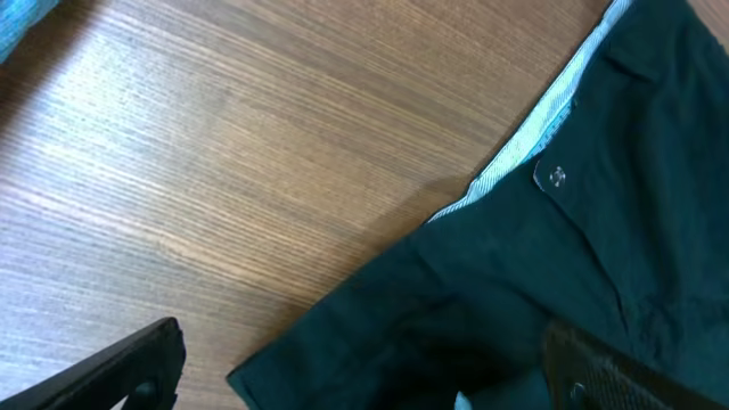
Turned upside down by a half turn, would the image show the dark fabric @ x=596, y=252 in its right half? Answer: no
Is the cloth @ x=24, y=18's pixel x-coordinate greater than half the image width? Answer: no
